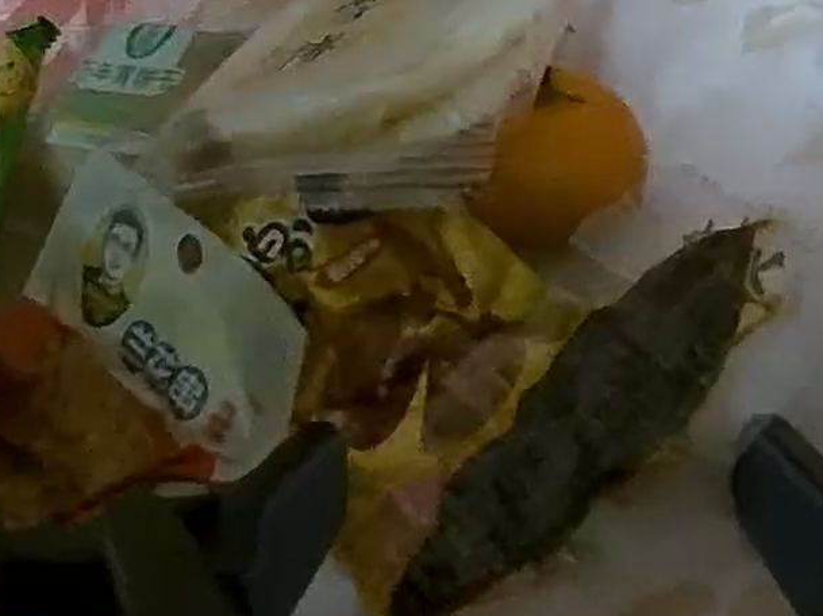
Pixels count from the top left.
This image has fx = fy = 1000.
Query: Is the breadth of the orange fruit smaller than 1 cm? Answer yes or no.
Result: No
